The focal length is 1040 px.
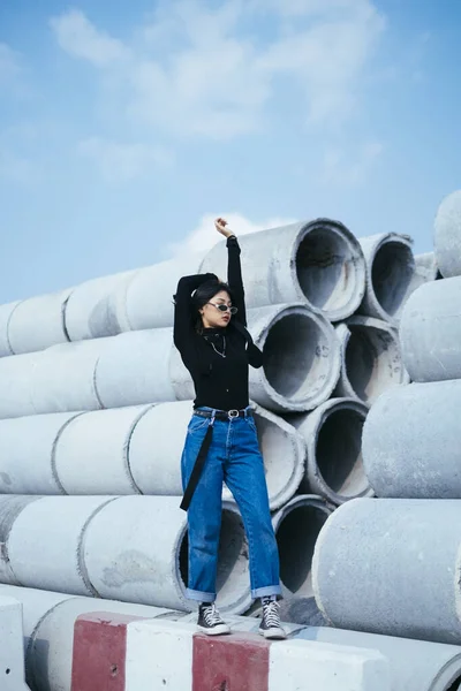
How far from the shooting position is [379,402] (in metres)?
5.29

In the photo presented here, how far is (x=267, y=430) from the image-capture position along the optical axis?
6227 mm

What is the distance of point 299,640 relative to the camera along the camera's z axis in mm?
4051

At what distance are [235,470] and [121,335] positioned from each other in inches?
119

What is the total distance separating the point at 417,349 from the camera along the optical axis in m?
5.25

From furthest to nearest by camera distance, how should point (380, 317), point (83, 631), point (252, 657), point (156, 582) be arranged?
point (380, 317) > point (156, 582) > point (83, 631) > point (252, 657)

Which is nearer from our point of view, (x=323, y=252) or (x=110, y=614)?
(x=110, y=614)

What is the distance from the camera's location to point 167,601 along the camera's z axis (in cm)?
581

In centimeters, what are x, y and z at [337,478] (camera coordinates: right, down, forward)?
(70, 88, 685)

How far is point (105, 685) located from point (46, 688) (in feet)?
3.81

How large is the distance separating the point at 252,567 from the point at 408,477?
3.28 ft

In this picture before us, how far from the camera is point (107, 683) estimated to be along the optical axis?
4.67 m

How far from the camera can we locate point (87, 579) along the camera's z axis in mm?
6340

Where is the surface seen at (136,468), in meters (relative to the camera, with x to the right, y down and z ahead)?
(-0.58, 0.76, 6.47)

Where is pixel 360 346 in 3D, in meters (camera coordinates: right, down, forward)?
(0.89, 0.00, 7.15)

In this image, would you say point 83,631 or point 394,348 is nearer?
point 83,631

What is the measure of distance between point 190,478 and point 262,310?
1.87 meters

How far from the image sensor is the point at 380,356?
7.10m

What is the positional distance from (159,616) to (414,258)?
3.16 metres

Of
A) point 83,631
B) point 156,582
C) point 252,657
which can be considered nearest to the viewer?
point 252,657

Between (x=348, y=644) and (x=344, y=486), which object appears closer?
(x=348, y=644)

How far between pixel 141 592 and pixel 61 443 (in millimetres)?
1595

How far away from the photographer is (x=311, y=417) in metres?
6.20
